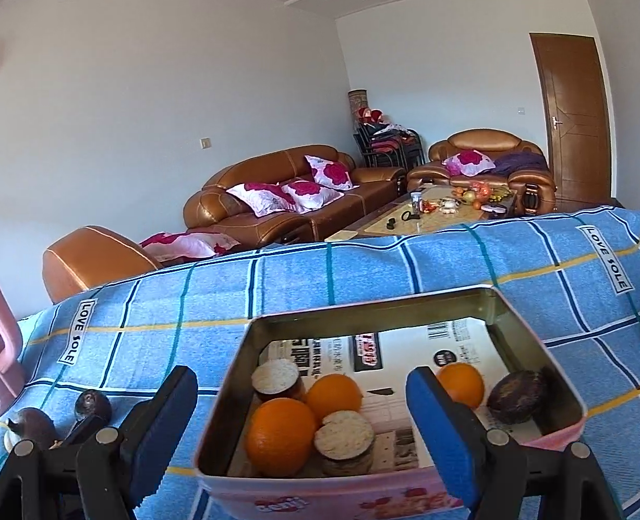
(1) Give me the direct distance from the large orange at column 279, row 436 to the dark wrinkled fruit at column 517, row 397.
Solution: 13.6 centimetres
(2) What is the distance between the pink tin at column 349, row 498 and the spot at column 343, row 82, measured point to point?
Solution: 469.4 centimetres
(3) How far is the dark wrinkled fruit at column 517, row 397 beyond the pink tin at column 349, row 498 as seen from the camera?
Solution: 3.4 centimetres
